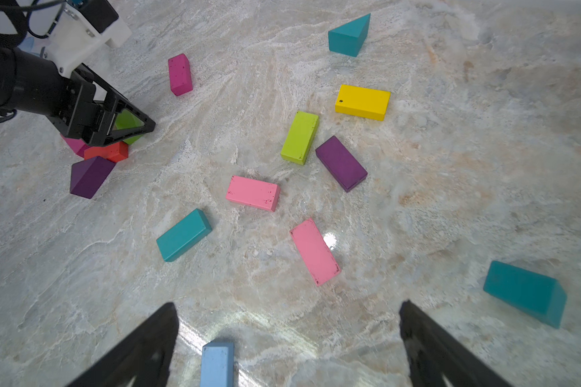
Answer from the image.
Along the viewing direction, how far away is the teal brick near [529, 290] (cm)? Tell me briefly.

The depth of the teal brick near [529, 290] is 19.0 centimetres.

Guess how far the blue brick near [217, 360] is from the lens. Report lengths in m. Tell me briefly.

The blue brick near [217, 360] sits 0.221 metres from the camera.

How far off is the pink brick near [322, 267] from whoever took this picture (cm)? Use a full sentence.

The distance from the camera to the pink brick near [322, 267] is 23.0 centimetres.

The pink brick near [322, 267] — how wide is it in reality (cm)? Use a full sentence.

The real width of the pink brick near [322, 267] is roughly 2.8 centimetres.

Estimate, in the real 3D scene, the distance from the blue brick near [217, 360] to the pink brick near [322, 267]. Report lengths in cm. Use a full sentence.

In the real scene, the blue brick near [217, 360] and the pink brick near [322, 267] are separated by 13.3 centimetres, point to point.

